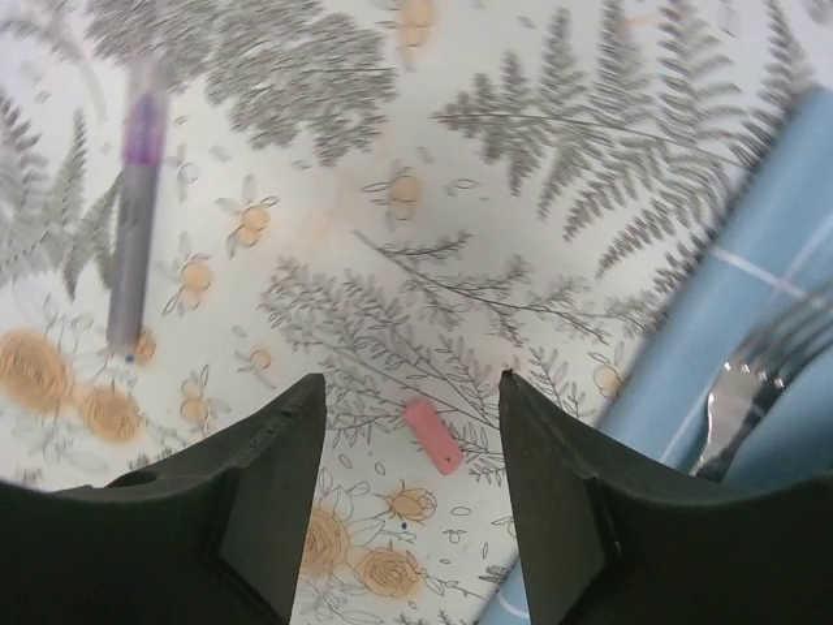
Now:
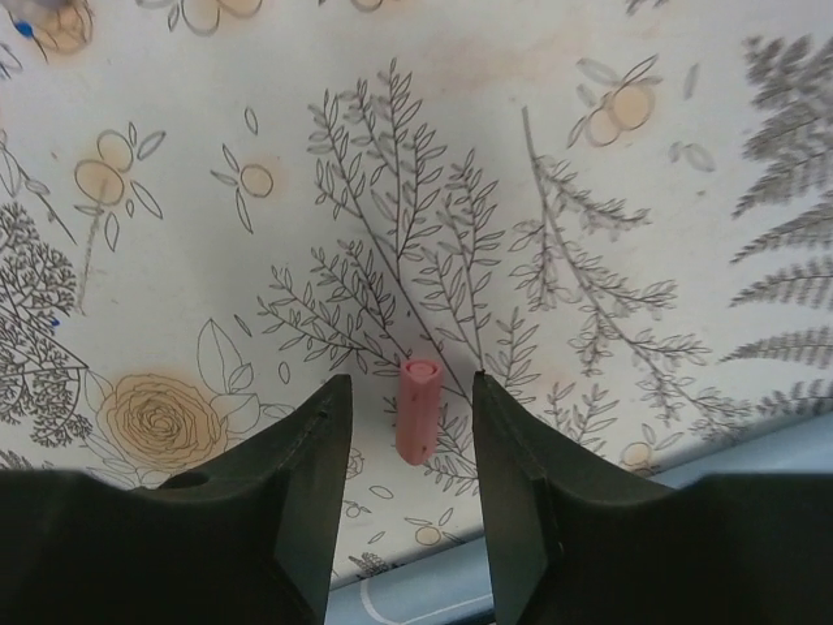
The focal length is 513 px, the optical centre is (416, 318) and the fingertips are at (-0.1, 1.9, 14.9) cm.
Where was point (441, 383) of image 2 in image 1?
[435, 410]
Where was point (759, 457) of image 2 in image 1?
[681, 322]
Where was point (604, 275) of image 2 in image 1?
[472, 280]
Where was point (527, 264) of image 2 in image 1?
[424, 306]
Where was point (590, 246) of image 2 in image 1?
[449, 271]
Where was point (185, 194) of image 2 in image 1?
[234, 389]
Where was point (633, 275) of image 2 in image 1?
[489, 269]
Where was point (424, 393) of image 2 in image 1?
[424, 422]
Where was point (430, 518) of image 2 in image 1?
[508, 514]
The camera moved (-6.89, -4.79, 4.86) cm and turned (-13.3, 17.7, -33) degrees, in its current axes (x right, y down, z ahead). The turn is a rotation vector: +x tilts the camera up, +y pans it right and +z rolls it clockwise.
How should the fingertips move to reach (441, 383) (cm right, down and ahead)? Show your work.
Match in image 1: (435, 410)
Lens distortion: small
With the camera's turn undone = (435, 410) rotated by (13.3, -17.7, 33) degrees = (260, 246)
Shift in x = 260 - 441 = -181 px
Pixels from centre = 260 - 416 = -156 px
Depth = (focal length * move right - pixels from centre * move ahead) / shift = (513 * (-6.89) - (-156) * 4.86) / (-181) = (-3534.57 - (-758.16)) / (-181) = -2776.41 / (-181) = 15.3 cm
Right of the camera = (x - centre x) * depth / focal length = (441 - 416) * 15.3 / 513 = 0.7 cm
Down from the camera = (y - centre y) * depth / focal length = (383 - 318) * 15.3 / 513 = 1.9 cm
From the fingertips = (right, down, depth) - fingertips = (0.7, 1.9, 15.3) - (-0.1, 1.9, 14.9) = (0.8, 0.0, 0.4) cm
Would closing now pinch that exact spot? yes
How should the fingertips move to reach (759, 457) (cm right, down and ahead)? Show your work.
Match in image 1: (681, 322)
Lens distortion: small
With the camera's turn undone = (681, 322) rotated by (13.3, -17.7, 33) degrees = (502, 301)
Shift in x = 502 - 759 = -257 px
Pixels from centre = 502 - 416 = 86 px
Depth = (focal length * move right - pixels from centre * move ahead) / shift = (513 * (-6.89) - 86 * 4.86) / (-257) = (-3534.57 - 417.96) / (-257) = -3952.53 / (-257) = 15.4 cm
Right of the camera = (x - centre x) * depth / focal length = (759 - 416) * 15.4 / 513 = 10.3 cm
Down from the camera = (y - centre y) * depth / focal length = (457 - 318) * 15.4 / 513 = 4.2 cm
From the fingertips = (right, down, depth) - fingertips = (10.3, 4.2, 15.4) - (-0.1, 1.9, 14.9) = (10.4, 2.3, 0.5) cm
Would closing now pinch that exact spot? no
